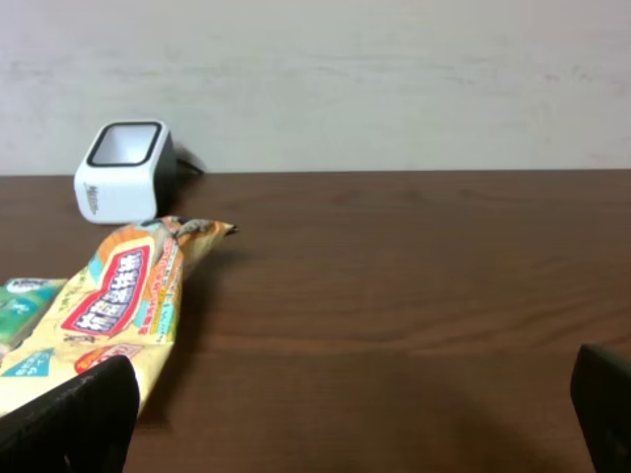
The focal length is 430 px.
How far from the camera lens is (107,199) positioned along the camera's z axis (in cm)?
48.3

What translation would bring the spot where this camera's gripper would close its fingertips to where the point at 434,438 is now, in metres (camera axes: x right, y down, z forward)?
(0.066, 0.088, 0.159)

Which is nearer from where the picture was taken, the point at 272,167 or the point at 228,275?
the point at 228,275

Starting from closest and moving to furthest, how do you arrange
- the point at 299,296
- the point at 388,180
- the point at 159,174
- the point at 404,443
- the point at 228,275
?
the point at 404,443 < the point at 299,296 < the point at 228,275 < the point at 159,174 < the point at 388,180

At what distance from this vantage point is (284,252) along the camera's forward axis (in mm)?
438

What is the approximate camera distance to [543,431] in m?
0.252

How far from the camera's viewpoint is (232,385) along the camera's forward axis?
0.978 ft

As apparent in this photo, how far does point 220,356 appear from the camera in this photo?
321 mm

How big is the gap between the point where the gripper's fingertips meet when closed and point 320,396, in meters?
0.205

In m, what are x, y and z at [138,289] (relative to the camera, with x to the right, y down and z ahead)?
(-0.132, 0.040, 0.330)

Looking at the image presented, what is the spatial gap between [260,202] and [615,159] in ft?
1.645

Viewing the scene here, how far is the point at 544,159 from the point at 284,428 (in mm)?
520

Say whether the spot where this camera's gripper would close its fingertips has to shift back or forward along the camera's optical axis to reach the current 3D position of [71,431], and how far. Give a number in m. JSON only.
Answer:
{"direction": "back", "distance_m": 0.020}

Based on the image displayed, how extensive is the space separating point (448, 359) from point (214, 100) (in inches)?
17.29

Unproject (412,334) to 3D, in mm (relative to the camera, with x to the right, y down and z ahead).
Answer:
(76, 77, 329)

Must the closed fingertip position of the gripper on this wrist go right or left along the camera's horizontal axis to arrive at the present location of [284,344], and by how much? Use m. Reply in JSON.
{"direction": "left", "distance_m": 0.029}

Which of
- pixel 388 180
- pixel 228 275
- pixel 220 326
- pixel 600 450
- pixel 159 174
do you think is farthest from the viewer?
pixel 388 180

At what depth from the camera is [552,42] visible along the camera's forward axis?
50.4 cm

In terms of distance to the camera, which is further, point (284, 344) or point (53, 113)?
point (53, 113)

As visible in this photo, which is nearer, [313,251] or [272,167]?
[313,251]

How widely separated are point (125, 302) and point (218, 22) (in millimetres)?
363

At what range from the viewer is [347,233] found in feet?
1.529

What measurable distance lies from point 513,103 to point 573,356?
368mm

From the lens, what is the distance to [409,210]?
50.2 cm

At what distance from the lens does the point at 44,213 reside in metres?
0.536

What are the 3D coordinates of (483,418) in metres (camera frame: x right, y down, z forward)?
(0.107, 0.116, 0.263)

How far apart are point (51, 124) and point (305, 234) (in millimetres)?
399
